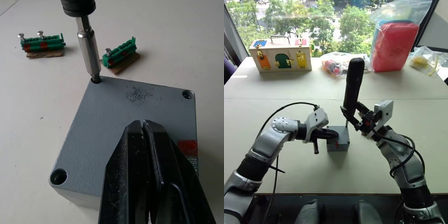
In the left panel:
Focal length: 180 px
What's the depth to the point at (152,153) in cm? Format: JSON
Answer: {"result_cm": 7.1}
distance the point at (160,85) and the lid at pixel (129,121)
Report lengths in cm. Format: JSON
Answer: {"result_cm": 4.2}
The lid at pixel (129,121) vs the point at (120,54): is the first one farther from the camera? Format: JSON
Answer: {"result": false}
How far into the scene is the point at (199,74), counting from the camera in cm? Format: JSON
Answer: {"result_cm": 20.7}
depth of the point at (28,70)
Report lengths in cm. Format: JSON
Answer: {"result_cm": 21.6}
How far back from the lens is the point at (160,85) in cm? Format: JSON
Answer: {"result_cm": 12.6}
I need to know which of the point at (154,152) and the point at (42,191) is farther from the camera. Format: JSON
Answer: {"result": "point at (42,191)"}
